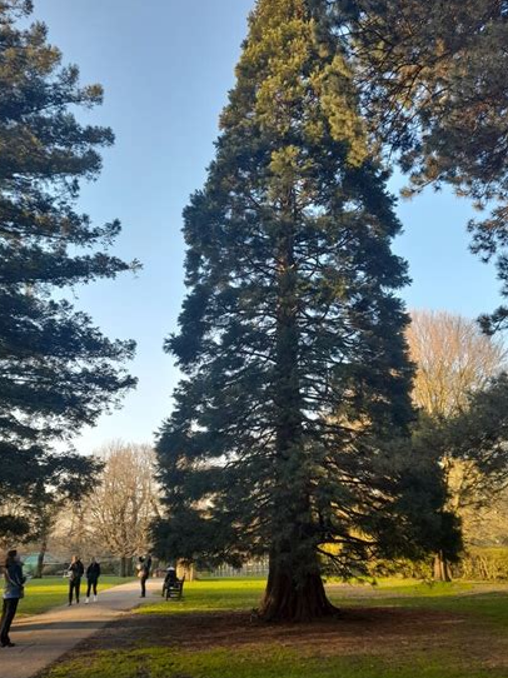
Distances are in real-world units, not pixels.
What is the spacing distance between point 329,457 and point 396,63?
819 centimetres

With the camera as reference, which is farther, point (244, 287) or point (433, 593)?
point (433, 593)

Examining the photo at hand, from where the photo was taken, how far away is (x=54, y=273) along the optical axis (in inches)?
516

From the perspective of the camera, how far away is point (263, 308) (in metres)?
15.6

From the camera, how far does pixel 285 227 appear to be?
608 inches

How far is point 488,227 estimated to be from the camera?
977 centimetres

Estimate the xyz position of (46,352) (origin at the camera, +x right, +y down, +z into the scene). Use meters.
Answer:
(-4.41, 0.28, 13.07)

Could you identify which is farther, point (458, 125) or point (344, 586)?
point (344, 586)

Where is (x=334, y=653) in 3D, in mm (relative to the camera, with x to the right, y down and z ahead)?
(1299, 5061, 9660)

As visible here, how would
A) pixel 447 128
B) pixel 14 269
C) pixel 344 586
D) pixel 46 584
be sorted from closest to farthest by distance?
pixel 447 128 < pixel 14 269 < pixel 344 586 < pixel 46 584

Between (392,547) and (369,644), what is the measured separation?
137 inches

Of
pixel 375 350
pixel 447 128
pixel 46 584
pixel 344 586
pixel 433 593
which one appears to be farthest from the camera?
pixel 46 584

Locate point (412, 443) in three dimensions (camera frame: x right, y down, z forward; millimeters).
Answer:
(2248, 1483, 8563)

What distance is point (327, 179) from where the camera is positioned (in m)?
16.1

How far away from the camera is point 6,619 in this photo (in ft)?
35.6

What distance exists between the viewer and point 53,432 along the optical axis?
1359cm

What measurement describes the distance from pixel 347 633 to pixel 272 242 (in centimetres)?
944

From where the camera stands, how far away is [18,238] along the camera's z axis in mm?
13435

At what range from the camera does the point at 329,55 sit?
9600 millimetres

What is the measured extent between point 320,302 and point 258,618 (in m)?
7.59

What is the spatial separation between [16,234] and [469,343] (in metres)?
22.8

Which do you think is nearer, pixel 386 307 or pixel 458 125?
pixel 458 125

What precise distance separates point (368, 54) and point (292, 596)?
1137 centimetres
